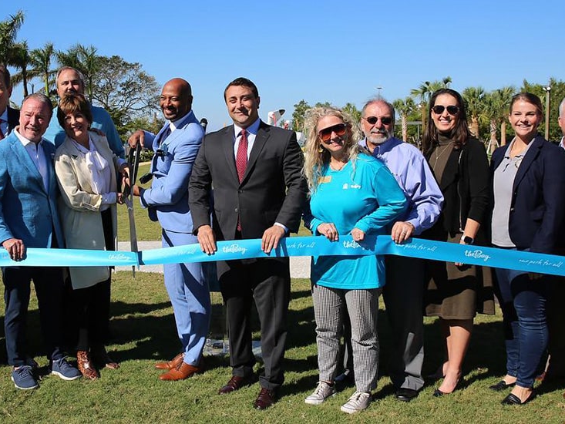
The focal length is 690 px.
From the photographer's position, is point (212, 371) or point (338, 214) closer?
point (338, 214)

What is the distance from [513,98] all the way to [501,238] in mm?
964

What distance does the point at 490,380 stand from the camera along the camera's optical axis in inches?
208

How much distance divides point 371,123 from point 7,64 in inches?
2191

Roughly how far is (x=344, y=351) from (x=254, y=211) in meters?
1.37

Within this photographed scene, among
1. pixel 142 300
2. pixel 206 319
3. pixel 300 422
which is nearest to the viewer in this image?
pixel 300 422

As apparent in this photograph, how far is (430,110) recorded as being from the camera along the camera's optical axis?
16.3 feet

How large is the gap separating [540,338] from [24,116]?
385 centimetres

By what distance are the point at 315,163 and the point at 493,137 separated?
22771 mm

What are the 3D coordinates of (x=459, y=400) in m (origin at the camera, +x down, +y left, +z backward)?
(1.29, -1.20, -4.85)

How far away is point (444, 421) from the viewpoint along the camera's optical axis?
14.7 ft

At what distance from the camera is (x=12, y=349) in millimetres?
5052

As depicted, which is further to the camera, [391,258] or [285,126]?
[285,126]

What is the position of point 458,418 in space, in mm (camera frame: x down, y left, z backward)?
(1318, -1114, -4531)

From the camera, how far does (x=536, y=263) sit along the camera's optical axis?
444 cm

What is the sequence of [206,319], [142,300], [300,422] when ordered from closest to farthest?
[300,422] → [206,319] → [142,300]

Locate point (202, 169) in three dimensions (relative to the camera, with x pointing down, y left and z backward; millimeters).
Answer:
(-301, 566, -4811)

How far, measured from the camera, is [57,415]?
4.47m

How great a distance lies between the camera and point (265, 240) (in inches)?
174

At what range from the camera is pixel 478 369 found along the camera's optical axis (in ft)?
18.2

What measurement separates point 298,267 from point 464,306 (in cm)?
525

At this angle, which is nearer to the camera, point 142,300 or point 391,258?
point 391,258

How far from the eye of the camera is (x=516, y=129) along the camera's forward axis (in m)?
4.72
